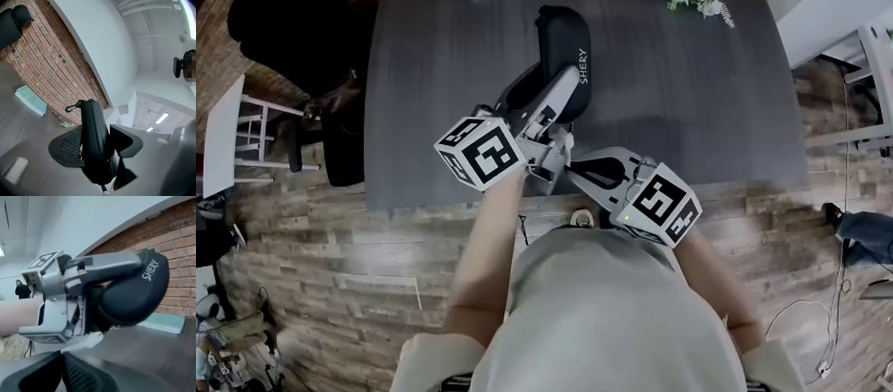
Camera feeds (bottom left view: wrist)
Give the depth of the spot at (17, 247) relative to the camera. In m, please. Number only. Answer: 3.037
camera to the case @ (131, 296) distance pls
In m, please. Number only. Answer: 0.116
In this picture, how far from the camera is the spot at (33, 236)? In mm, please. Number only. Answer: 2726
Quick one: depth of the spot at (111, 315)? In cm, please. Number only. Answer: 12.0
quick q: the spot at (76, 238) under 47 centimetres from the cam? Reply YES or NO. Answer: NO
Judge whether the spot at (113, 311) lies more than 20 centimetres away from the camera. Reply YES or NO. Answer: NO
